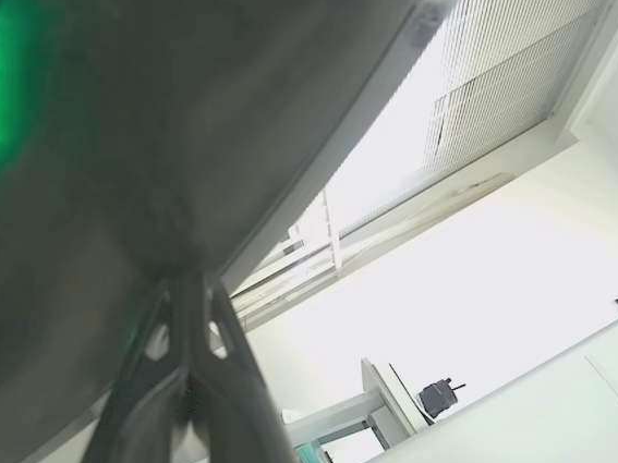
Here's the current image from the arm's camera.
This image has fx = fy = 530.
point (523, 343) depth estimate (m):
2.11
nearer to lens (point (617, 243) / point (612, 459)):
point (612, 459)
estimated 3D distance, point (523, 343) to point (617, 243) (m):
0.59
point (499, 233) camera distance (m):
2.34
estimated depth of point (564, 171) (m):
2.48
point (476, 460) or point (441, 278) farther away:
point (441, 278)
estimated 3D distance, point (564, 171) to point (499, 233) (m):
0.42
